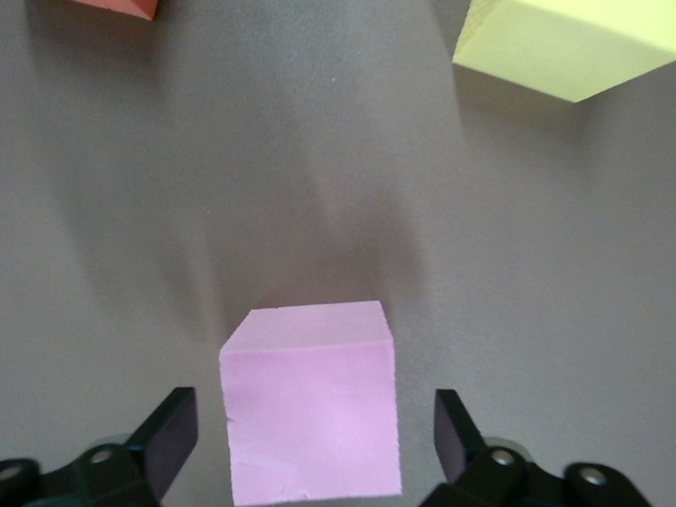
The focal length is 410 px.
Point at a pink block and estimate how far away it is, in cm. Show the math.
Position in the image: (312, 407)
Opposite edges: (225, 409), (395, 397)
Apparent size = sqrt((395 - 225)^2 + (409 - 397)^2) = 170 px
Physical size: about 5.6 cm
Distance from the camera = focal length * physical size / apparent size = 410 * 5.6 / 170 = 13.5 cm
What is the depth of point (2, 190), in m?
0.191
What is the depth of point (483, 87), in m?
0.188
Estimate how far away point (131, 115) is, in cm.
18.8
